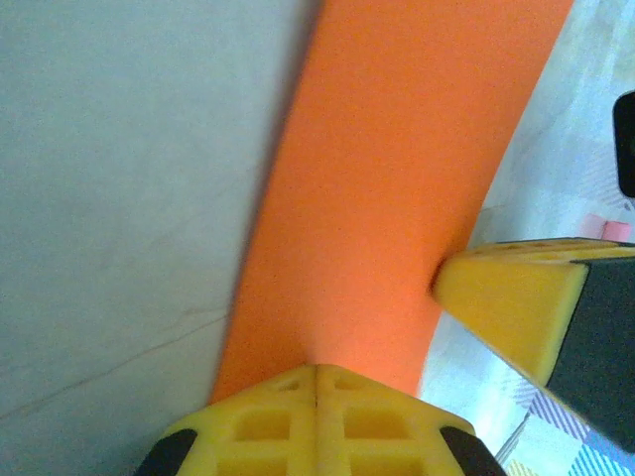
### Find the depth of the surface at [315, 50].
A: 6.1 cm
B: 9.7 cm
A

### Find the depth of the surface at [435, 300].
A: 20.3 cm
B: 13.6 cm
B

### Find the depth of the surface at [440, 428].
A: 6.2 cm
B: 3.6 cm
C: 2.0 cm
A

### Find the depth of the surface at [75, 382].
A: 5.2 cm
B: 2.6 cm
A

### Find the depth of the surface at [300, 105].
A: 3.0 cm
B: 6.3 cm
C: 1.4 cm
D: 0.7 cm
B

